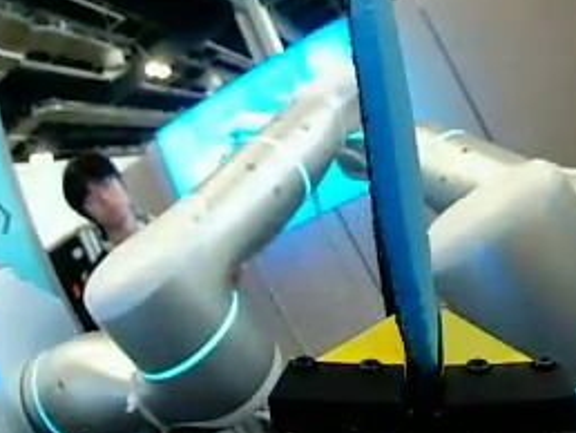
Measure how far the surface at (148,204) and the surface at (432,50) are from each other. About 1.64 m.
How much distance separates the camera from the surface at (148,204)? About 2.48 m.
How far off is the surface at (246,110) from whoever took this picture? About 1.87 m.
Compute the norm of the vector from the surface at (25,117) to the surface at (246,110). About 5.95 m.
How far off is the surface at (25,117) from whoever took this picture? About 6.27 m.
